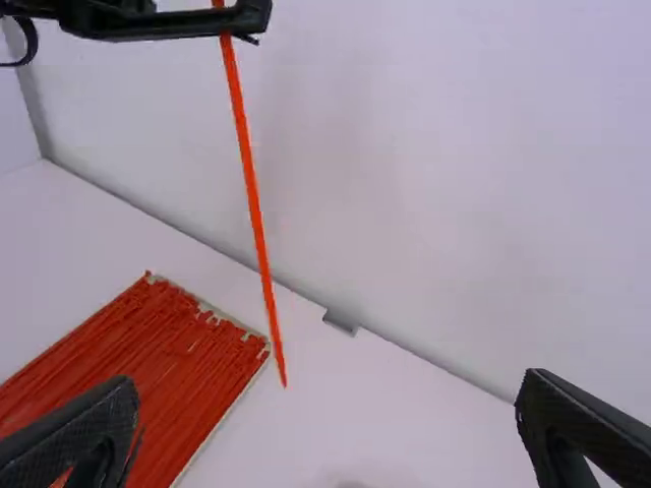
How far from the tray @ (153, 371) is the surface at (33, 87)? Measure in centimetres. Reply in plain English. That's roughly 63.3 centimetres.
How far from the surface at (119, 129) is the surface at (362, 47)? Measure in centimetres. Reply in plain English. That's roughly 50.8 centimetres.
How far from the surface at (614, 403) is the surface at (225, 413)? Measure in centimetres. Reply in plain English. That's roughly 58.2 centimetres.
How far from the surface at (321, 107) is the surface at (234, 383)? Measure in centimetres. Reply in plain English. That's roughly 41.3 centimetres.
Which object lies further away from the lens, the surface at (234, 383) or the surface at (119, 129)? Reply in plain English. Farther: the surface at (119, 129)
